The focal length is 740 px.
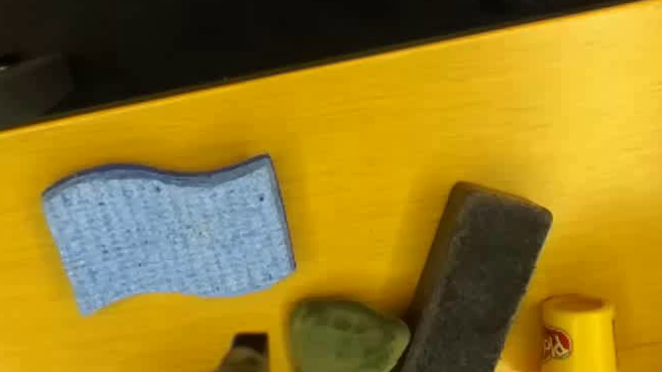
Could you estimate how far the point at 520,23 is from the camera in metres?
0.389

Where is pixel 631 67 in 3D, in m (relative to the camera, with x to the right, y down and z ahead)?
(0.159, -0.062, 0.400)

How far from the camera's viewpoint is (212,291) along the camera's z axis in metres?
0.374

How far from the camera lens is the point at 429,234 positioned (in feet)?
1.335

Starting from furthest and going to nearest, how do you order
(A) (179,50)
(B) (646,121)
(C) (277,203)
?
(A) (179,50) > (B) (646,121) > (C) (277,203)

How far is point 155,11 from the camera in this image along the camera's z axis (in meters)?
1.209

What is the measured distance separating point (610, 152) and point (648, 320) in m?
0.111

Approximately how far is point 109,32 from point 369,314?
959mm

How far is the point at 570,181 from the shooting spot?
0.412 metres

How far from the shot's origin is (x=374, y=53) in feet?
1.249

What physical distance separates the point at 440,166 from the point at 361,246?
0.197 feet

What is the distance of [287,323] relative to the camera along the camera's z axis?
40.6cm

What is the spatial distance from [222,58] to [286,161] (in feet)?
2.915

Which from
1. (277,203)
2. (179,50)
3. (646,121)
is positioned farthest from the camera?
(179,50)

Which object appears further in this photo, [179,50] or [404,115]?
[179,50]

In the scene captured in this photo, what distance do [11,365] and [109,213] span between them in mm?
108

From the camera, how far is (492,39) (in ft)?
1.264

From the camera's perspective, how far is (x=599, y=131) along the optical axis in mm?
407

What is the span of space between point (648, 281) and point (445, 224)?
0.137 m

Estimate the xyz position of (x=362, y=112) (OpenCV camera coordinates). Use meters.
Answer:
(0.016, -0.037, 0.384)

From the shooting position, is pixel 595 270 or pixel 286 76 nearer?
pixel 286 76

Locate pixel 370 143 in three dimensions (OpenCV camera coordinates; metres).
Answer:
(0.021, -0.022, 0.389)
